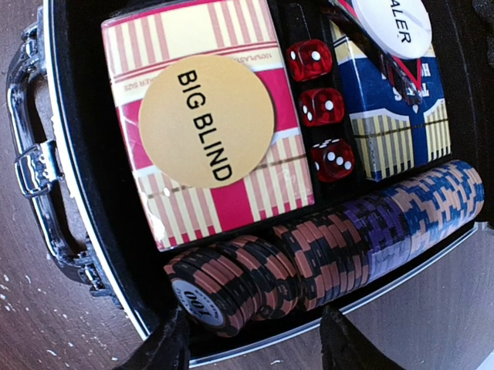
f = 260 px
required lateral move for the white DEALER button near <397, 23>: right
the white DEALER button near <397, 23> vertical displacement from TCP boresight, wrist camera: 12 cm up
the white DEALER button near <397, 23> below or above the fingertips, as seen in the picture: above
